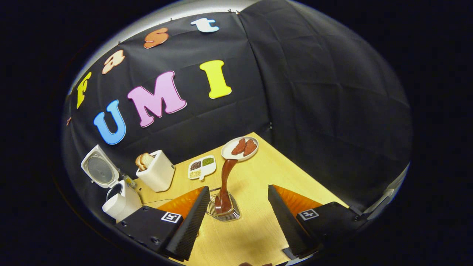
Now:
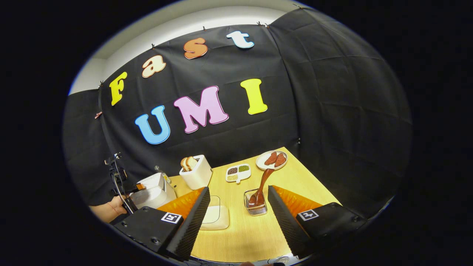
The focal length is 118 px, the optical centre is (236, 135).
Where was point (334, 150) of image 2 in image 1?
[312, 133]
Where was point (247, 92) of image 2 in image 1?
[207, 75]
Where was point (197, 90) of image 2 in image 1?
[151, 78]
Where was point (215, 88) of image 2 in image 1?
[171, 73]
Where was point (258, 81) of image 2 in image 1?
[220, 62]
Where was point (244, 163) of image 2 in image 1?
[208, 155]
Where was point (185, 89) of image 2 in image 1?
[139, 78]
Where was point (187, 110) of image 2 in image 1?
[140, 101]
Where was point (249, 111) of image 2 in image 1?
[211, 95]
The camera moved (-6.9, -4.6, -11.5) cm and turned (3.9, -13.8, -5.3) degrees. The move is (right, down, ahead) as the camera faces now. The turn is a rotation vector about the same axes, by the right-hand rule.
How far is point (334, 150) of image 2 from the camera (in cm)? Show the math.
In image 1: (312, 133)
Lens distortion: too large to triangulate
Estimated depth ≈ 64.9 cm
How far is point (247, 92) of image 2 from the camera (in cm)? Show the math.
In image 1: (207, 75)
Lens distortion: too large to triangulate
Estimated depth ≈ 83.5 cm
